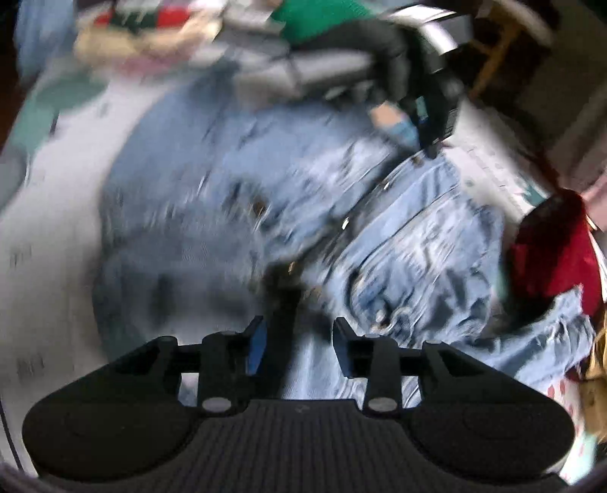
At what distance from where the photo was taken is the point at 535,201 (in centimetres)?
45.9

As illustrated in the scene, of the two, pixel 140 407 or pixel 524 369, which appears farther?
pixel 524 369

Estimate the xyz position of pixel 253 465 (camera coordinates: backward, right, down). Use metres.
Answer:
(-0.040, -0.008, 0.037)

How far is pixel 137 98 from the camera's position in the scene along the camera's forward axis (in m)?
0.296

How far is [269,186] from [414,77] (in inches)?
6.58

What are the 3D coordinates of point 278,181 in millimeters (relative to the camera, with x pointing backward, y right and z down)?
(-241, -17, -65)

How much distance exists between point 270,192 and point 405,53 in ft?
0.549

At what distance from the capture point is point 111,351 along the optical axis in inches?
5.74

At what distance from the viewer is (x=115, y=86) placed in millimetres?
306

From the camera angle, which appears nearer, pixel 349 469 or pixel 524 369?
pixel 349 469

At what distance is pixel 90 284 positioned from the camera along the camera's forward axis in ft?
0.543

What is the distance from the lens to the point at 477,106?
73.5 centimetres

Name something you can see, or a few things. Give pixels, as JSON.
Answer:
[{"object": "denim garment", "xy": [417, 247]}]

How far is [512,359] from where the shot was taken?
0.712 ft

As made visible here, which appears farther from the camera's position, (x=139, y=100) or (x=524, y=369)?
(x=139, y=100)

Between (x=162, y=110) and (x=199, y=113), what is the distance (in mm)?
52

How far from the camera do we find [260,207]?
221 millimetres

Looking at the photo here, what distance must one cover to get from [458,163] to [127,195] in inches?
18.00
